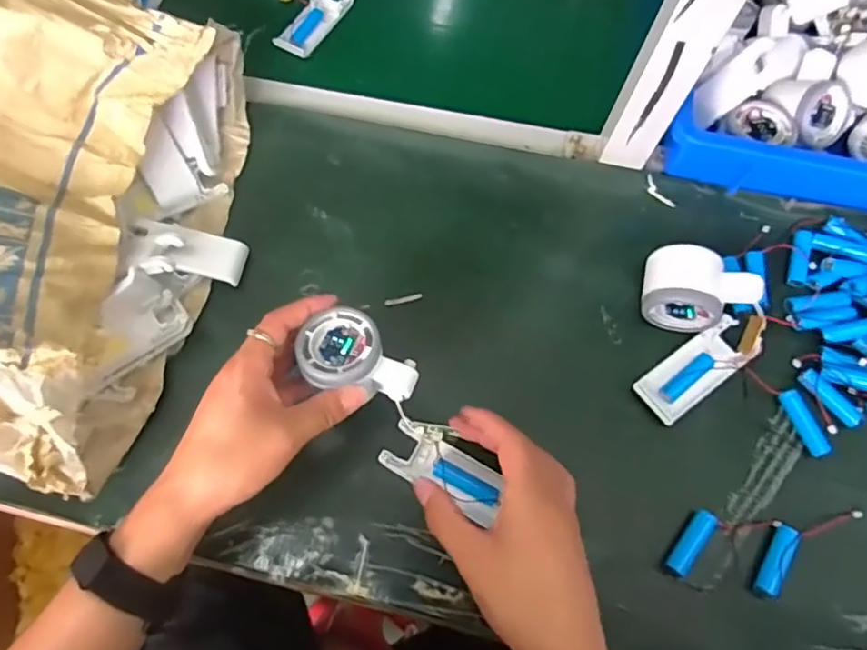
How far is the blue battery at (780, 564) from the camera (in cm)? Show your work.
Edges: (789, 525), (764, 596)
Actual span ≈ 5.3 cm
Span in pixels = sqrt((789 - 764)^2 + (596 - 525)^2) = 75 px
Focal length ≈ 610 px
Depth = focal length * actual span / span in pixels = 610 * 5.3 / 75 = 43.1 cm
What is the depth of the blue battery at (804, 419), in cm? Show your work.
Edges: (784, 391), (824, 456)
Actual span ≈ 5.9 cm
Span in pixels = sqrt((824 - 784)^2 + (456 - 391)^2) = 76 px
Depth = focal length * actual span / span in pixels = 610 * 5.9 / 76 = 47.4 cm
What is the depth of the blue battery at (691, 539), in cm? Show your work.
Edges: (710, 512), (670, 575)
Actual span ≈ 5.3 cm
Span in pixels = sqrt((710 - 670)^2 + (575 - 512)^2) = 75 px
Depth = focal length * actual span / span in pixels = 610 * 5.3 / 75 = 43.1 cm
